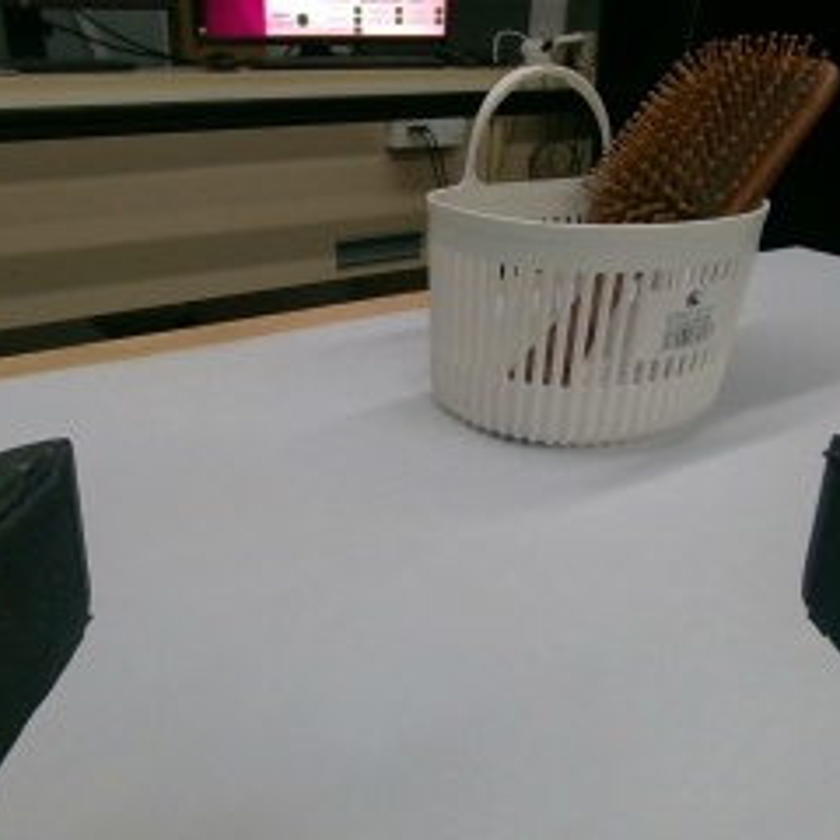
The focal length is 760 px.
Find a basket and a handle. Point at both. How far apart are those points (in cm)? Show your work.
Basket: pixel (586, 309), depth ≈ 30.7 cm
Handle: pixel (554, 71), depth ≈ 37.4 cm
Offset across the image ≈ 12.8 cm
Depth offset = 37.4 − 30.7 = 6.7 cm
Distance = √(offset across the image² + depth offset²) = √(12.8² + 6.7²) = 14.4 cm
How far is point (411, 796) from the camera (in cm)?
18.4
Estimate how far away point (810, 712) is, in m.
0.206
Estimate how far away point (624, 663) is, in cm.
22.4
